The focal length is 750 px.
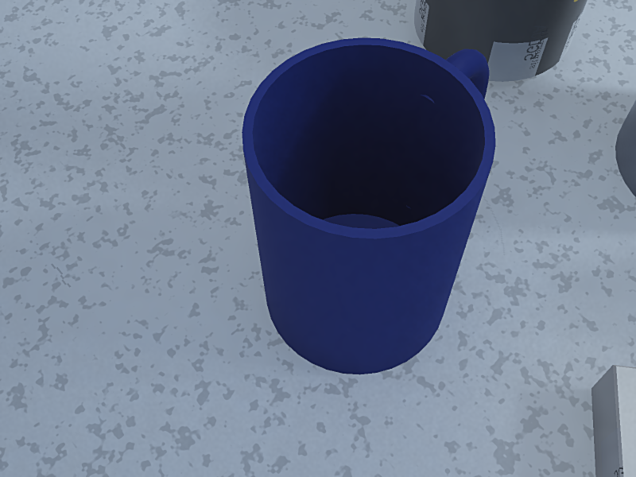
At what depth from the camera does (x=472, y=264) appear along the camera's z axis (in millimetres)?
306

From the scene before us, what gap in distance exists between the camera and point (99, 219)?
0.318 meters

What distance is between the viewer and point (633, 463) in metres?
0.240

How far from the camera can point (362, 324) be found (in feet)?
0.798

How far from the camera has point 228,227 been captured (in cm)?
31.6

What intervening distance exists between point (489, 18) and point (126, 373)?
20.6 cm

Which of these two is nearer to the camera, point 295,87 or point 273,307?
point 295,87

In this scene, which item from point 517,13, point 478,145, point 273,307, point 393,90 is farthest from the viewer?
point 517,13

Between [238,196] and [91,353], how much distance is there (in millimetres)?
88

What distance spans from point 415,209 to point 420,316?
0.056 m

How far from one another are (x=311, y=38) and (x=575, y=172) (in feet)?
0.463

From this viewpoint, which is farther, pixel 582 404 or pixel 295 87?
pixel 582 404

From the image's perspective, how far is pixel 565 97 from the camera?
350 mm

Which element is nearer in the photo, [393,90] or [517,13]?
[393,90]

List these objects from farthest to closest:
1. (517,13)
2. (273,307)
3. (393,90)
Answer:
(517,13), (273,307), (393,90)

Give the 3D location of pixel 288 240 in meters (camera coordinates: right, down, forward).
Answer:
(-0.008, 0.001, 0.212)

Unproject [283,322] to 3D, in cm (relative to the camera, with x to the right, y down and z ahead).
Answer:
(-1.3, 3.0, 27.3)

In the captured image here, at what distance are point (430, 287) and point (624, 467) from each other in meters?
0.085

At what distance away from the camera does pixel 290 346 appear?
287 millimetres

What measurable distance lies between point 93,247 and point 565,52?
0.232 metres

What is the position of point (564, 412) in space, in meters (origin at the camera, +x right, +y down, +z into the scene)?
(0.090, 0.063, 0.275)

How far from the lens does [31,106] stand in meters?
0.350

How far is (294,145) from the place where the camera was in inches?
10.19
